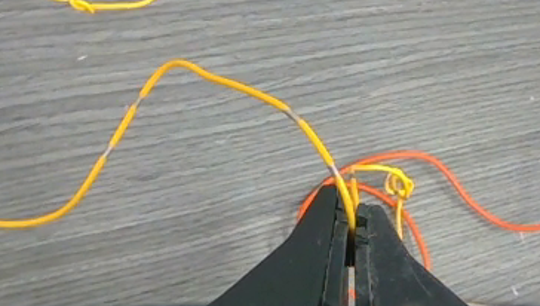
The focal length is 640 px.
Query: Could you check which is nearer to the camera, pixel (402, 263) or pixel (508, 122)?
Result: pixel (402, 263)
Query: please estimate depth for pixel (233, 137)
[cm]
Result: 23.2
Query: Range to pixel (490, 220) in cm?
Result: 25.1
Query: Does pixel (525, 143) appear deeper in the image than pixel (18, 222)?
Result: Yes.
